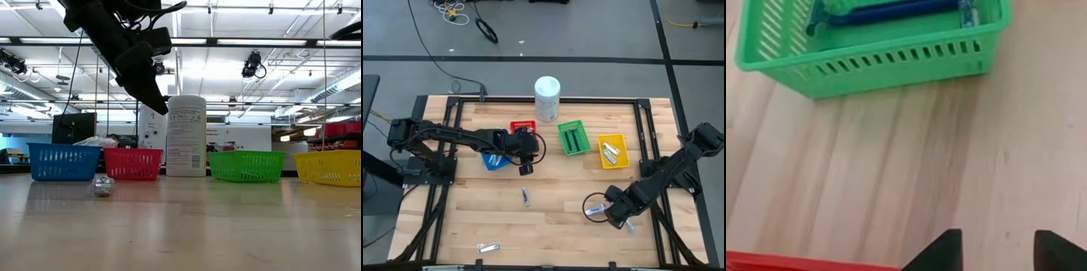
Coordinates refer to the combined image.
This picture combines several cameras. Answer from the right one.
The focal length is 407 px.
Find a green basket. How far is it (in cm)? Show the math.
Pixel: (872, 58)
Opposite edges: (741, 24), (1007, 24)
Size in pixels = 1007 - 741 = 266 px
Real size: about 14.9 cm
Depth = focal length * real size / size in pixels = 407 * 14.9 / 266 = 22.8 cm
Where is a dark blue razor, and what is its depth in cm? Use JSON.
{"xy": [898, 8], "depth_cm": 27.5}
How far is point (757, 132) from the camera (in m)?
0.268
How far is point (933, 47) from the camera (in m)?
0.220
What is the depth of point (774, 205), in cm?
24.8
